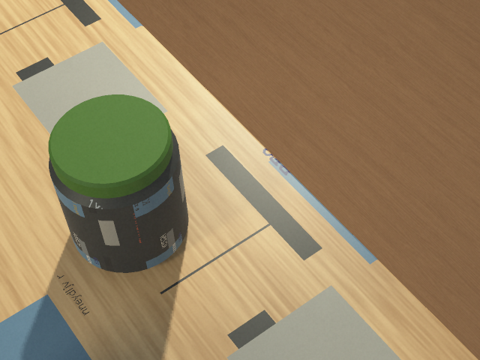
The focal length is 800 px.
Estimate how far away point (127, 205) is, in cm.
52.2
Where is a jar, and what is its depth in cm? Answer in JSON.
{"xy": [119, 182], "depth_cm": 50.9}
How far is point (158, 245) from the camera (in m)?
0.571
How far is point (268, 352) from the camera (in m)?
0.549
